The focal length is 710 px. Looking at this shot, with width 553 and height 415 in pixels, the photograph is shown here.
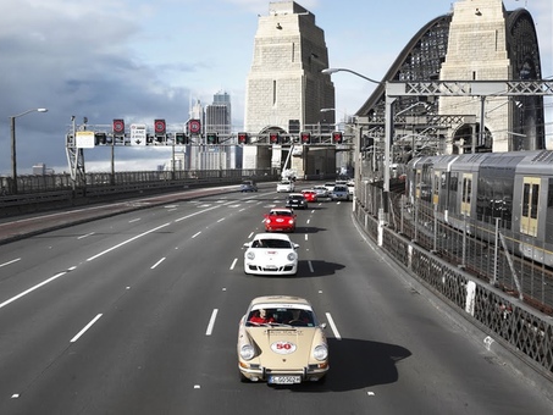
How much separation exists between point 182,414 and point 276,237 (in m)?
15.4

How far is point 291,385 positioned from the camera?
11712 mm

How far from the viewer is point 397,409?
10.6 metres

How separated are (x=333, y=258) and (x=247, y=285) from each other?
819 centimetres

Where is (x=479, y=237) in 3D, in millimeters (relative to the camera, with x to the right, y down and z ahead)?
(5350, 791, 18917)

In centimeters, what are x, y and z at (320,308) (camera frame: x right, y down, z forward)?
(116, 267, 1878)

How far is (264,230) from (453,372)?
95.8 feet

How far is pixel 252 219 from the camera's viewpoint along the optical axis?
50.4 m

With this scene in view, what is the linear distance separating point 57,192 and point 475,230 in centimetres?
4747

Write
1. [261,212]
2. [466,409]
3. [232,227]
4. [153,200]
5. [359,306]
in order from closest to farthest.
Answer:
1. [466,409]
2. [359,306]
3. [232,227]
4. [261,212]
5. [153,200]

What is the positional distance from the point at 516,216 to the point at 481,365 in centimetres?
1021

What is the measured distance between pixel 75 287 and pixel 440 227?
36.3 feet

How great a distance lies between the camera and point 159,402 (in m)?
10.6

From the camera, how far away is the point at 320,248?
33.3 m

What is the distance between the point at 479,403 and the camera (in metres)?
11.1

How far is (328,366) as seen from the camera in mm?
12590

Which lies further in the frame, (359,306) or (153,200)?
(153,200)

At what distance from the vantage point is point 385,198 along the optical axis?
34.0 meters

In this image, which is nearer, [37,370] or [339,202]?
[37,370]

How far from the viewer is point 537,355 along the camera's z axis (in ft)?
40.7

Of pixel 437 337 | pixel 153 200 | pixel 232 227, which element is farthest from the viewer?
pixel 153 200

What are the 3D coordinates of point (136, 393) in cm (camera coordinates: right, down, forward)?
(-222, 294, 1105)

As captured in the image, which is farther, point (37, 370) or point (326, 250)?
point (326, 250)
